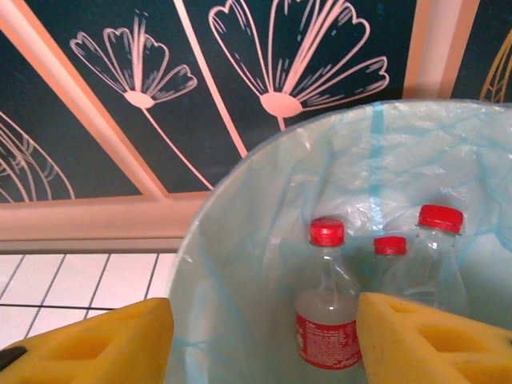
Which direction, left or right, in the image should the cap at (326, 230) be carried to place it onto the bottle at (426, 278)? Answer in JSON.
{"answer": "right"}

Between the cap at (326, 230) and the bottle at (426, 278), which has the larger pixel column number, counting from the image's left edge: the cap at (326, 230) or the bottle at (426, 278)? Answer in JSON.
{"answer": "the bottle"}

